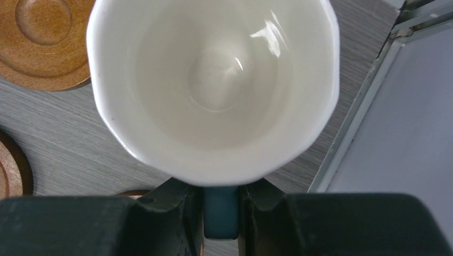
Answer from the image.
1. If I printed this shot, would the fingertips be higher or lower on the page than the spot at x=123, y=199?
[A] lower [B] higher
B
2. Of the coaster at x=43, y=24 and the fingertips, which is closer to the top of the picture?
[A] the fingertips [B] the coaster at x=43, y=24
B
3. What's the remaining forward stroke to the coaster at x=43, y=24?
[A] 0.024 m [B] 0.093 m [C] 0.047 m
B
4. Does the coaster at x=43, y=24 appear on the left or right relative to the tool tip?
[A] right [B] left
B
